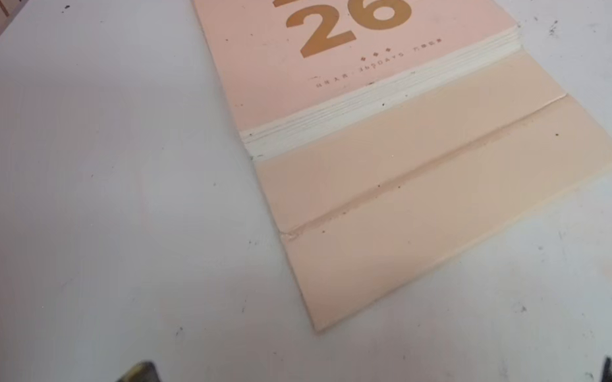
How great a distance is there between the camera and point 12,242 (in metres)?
0.21

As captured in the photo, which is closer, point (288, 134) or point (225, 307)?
point (225, 307)

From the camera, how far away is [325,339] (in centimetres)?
16.6

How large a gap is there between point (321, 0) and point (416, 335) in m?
0.17

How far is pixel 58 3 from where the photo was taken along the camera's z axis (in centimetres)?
29.9

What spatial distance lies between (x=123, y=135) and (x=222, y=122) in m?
0.05

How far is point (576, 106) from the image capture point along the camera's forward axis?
194 millimetres

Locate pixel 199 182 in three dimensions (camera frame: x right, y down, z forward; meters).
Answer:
(-0.046, -0.005, 0.210)

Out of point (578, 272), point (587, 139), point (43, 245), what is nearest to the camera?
point (578, 272)

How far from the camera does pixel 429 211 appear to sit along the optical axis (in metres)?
0.18

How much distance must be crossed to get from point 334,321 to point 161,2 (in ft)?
0.72

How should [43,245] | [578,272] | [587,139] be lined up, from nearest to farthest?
[578,272] < [587,139] < [43,245]

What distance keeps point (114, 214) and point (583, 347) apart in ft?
0.63

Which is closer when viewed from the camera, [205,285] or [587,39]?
[205,285]

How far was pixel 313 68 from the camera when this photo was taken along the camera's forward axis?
21.1cm

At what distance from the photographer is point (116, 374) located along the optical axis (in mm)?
173

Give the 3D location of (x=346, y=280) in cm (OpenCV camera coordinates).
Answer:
(1.7, 3.1, 17.3)

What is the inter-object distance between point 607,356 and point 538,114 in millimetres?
100

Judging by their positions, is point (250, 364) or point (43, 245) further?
point (43, 245)

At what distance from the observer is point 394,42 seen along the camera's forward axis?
21.3 cm

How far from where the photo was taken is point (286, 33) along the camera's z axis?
227 mm

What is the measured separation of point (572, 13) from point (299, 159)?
0.593ft

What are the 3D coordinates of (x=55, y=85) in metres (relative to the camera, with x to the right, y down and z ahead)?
(-0.133, -0.055, 0.258)
